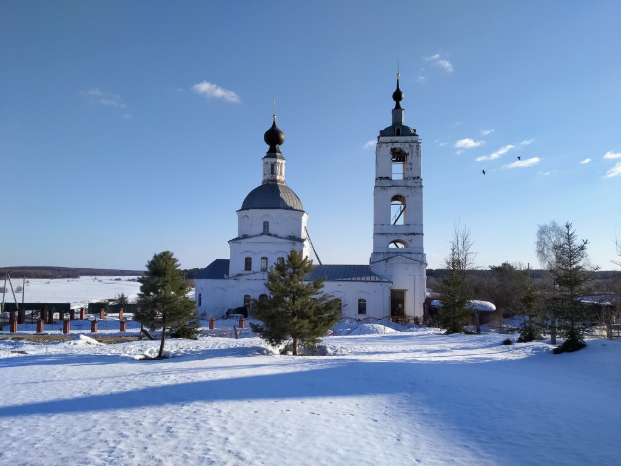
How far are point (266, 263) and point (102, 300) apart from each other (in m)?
31.8

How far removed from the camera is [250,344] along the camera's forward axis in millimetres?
17812

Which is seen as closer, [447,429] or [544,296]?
[447,429]

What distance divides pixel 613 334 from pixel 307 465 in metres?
19.2

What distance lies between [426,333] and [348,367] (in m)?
12.7

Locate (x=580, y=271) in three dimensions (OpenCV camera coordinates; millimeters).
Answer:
(10245, 1464, 15461)

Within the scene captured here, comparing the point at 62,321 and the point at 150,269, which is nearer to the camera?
the point at 150,269

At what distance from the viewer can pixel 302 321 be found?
15023 mm

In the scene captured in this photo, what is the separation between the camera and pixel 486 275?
188ft

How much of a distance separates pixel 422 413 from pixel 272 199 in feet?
86.7

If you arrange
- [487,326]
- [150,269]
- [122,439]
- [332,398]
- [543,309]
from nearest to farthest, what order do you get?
1. [122,439]
2. [332,398]
3. [150,269]
4. [543,309]
5. [487,326]

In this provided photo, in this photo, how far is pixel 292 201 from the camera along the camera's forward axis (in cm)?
3391

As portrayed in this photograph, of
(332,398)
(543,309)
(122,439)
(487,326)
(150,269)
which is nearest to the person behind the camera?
(122,439)

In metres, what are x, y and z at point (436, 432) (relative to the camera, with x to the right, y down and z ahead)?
(2.10, 3.31, 6.75)

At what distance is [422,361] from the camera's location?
44.0 ft

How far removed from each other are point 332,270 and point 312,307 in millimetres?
17153

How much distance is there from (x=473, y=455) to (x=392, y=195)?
26.2m

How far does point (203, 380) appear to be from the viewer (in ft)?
33.7

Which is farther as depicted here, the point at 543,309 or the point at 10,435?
the point at 543,309

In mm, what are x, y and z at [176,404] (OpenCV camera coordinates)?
(-2662, 3395, 8062)

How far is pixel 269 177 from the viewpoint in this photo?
35344mm

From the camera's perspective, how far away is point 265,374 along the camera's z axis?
11016 millimetres

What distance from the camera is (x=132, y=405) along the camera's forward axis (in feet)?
26.2
